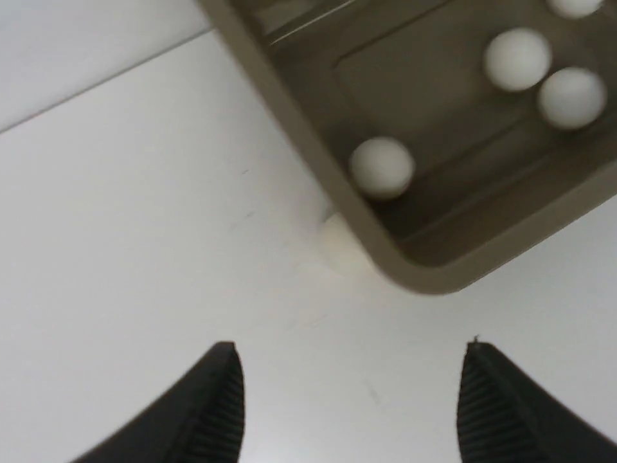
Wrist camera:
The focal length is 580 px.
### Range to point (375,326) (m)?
Estimated at 0.367m.

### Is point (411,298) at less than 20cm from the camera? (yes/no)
No

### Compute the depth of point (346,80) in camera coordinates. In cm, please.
That's 39.8cm.

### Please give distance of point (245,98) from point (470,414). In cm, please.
Somewhere around 31.9cm.

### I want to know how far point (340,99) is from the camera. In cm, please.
Somewhere near 39.5cm.

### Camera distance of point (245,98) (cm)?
Looks like 39.5cm.

